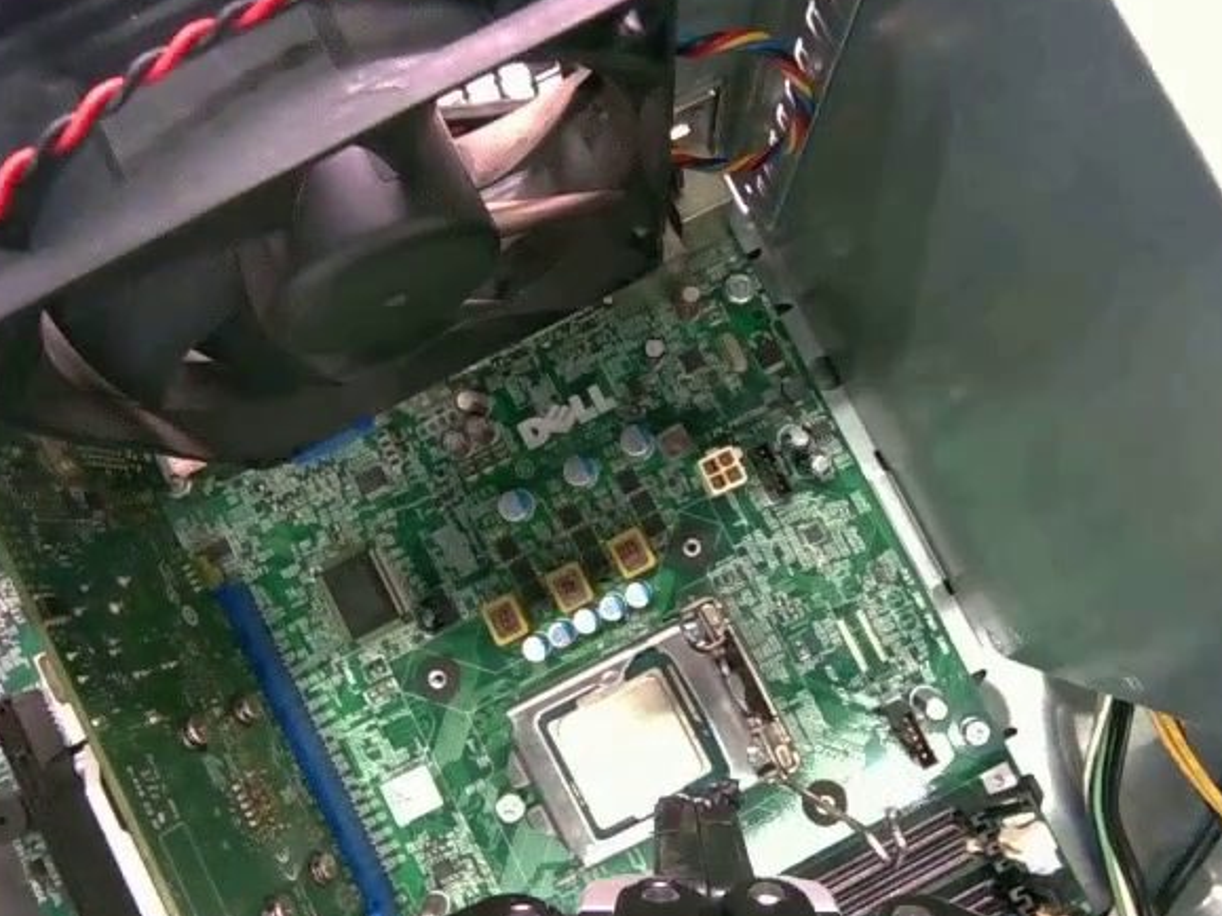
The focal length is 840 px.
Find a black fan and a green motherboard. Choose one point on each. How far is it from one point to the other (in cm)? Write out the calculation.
Black fan: pixel (380, 264), depth: about 11.5 cm
Green motherboard: pixel (488, 575), depth: about 22.1 cm
Difference across the image: about 5.4 cm
Depth difference = 22.1 - 11.5 = 10.6 cm
Total distance = sqrt(difference across the image^2 + depth difference^2) = sqrt(5.4^2 + 10.6^2) = 11.9 cm
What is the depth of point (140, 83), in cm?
7.8
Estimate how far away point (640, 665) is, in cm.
21.5
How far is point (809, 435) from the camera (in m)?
0.222
